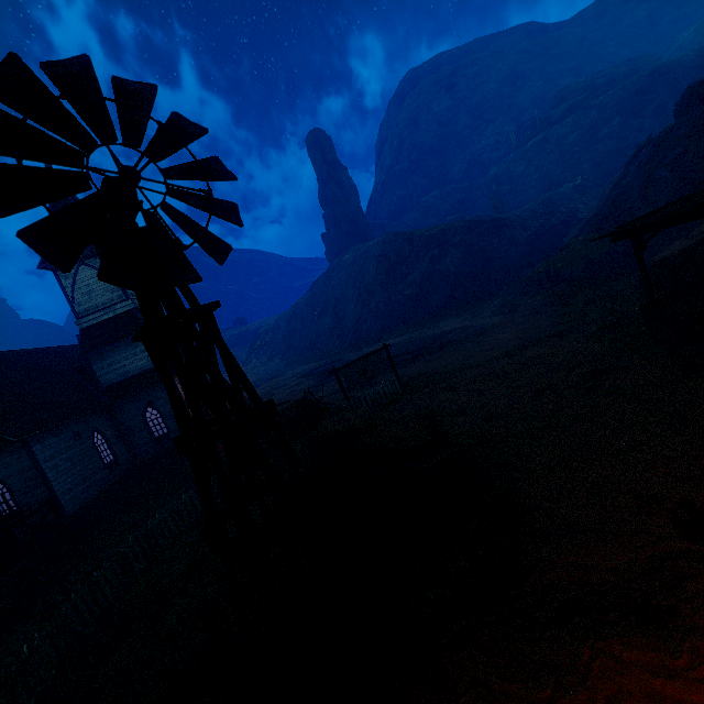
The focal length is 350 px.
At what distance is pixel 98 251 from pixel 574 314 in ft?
63.4

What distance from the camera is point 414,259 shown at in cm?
4503

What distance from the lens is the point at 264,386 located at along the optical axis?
43.0 meters

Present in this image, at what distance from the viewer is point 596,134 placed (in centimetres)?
5288

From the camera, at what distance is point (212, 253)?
4660 mm

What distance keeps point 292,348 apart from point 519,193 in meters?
49.1

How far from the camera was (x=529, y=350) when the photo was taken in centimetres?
1509

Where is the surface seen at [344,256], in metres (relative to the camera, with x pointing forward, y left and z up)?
(65.56, 1.33, 17.72)

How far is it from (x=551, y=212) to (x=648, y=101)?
22.5m

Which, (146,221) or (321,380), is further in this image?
(321,380)

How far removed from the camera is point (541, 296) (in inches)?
969

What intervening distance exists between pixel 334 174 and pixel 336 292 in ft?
102

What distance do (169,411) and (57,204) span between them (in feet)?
46.0

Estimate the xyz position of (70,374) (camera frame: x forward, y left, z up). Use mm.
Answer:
(21891, 17478, -1402)

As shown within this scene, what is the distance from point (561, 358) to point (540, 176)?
6057cm

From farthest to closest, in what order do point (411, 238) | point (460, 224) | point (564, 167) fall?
point (564, 167) > point (411, 238) > point (460, 224)

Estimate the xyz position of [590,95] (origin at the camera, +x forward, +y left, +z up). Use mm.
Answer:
(58125, -39325, 42413)

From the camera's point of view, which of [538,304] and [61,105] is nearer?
[61,105]

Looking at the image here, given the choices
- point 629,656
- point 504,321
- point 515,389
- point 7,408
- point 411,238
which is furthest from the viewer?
point 411,238

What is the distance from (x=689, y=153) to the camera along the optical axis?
2167cm

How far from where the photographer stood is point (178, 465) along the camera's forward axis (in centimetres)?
2058

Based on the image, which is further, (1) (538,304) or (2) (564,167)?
(2) (564,167)

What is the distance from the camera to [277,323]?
73.6m
